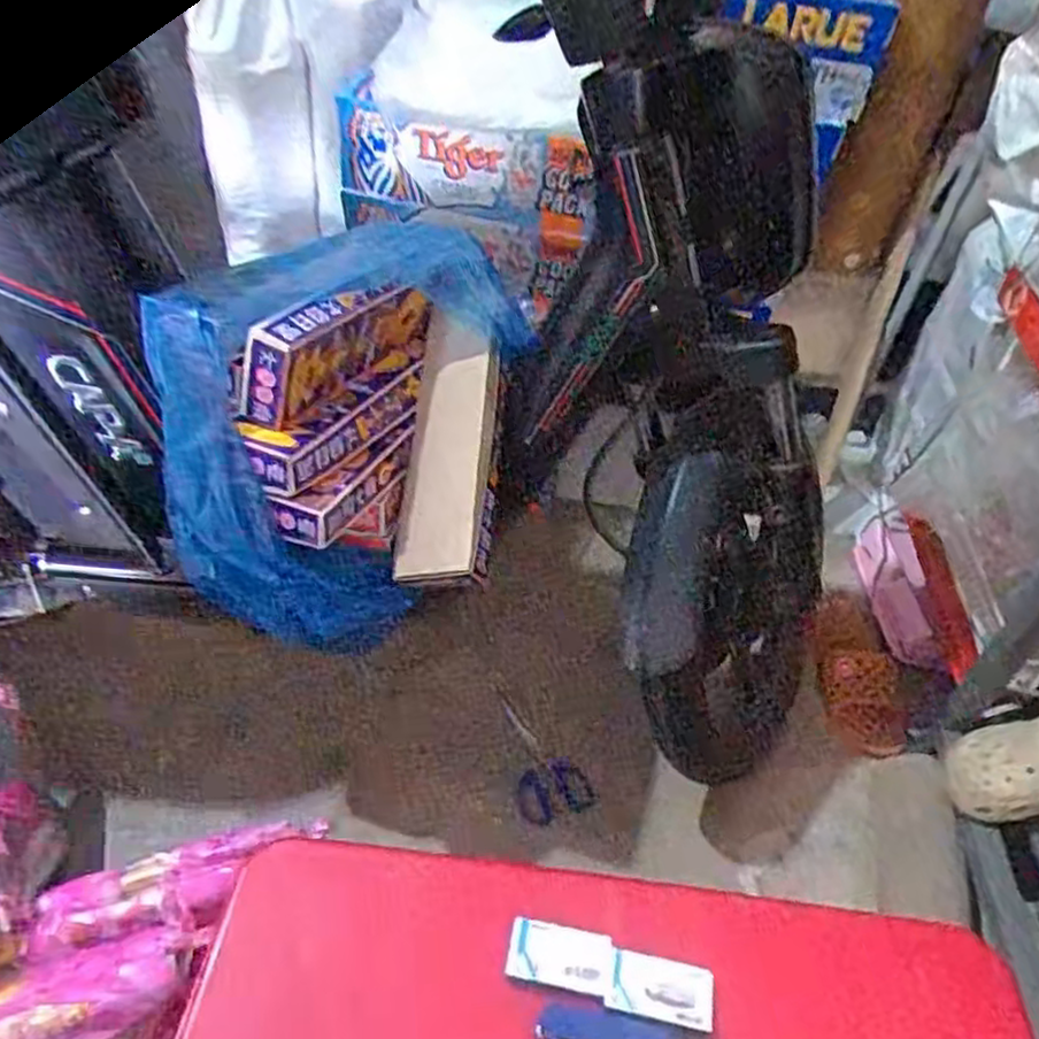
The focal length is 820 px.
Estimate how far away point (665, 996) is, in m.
0.42
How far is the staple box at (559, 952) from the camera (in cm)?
43.5
